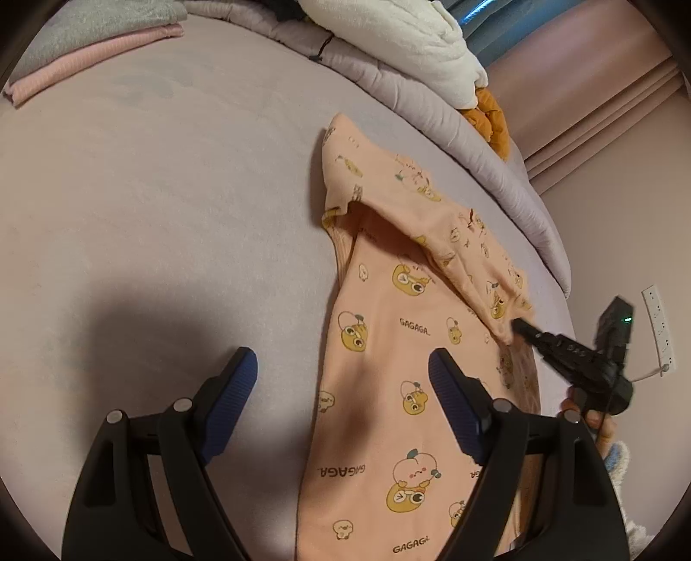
Quick one: pixel x=187, y=195 nearer the lens than pixel x=538, y=336? Reply YES or NO.
YES

Quick one: pixel x=388, y=165 nearer the lens than pixel x=325, y=254? Reply YES or NO.
NO

Quick one: pixel x=480, y=187 nearer the lens than pixel x=545, y=360? Reply YES or NO.
NO

What's the z-distance of pixel x=375, y=480 from the camera?
12.0 cm

